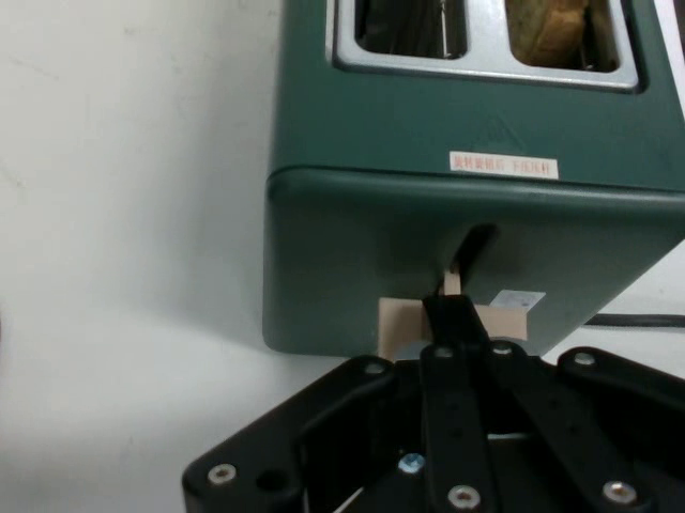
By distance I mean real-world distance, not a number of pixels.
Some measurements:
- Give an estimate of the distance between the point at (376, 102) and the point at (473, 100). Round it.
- Roughly 3 centimeters.
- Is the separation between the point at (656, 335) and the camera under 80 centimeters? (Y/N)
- Y.
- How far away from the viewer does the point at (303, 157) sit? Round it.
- Roughly 17 centimeters.
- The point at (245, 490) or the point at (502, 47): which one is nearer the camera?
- The point at (245, 490).
